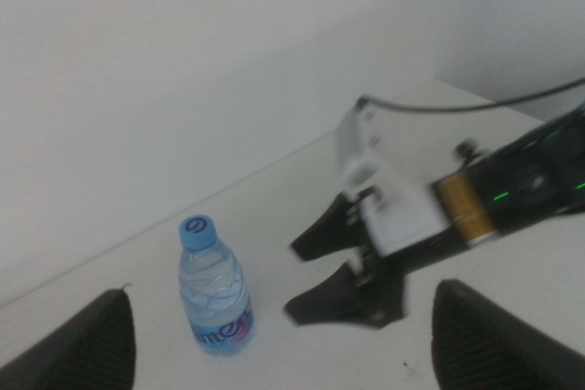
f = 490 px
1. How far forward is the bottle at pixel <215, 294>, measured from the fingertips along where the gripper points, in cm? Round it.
28
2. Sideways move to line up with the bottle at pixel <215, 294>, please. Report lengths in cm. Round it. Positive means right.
-5
